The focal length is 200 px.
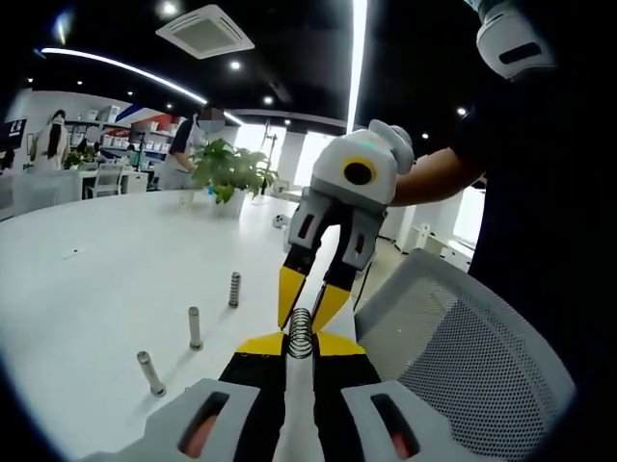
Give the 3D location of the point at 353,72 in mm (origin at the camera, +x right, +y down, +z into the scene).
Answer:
(773, -2610, 2311)

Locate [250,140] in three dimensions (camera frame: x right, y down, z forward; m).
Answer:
(-1.514, -2.789, 5.086)

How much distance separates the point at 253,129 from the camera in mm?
5056

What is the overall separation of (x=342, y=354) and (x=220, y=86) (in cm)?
523.6

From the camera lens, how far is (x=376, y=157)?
0.461 feet

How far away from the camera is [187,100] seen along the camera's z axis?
3623 mm

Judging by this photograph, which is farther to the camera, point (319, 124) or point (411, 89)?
point (319, 124)

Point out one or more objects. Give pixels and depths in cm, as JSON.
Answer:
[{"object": "spring", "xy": [300, 327], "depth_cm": 12.7}]

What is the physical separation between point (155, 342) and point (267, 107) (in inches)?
217.69

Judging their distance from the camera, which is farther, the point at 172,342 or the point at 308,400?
the point at 172,342

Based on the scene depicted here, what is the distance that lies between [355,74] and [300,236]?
348.2cm

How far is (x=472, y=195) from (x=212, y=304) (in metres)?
5.718

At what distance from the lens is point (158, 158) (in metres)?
3.716

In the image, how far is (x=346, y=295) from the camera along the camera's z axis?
0.155 metres

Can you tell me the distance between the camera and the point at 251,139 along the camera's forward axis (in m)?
5.081

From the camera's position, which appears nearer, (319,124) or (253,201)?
(253,201)

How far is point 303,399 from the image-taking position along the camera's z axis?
0.533ft

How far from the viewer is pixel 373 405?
1.77 inches
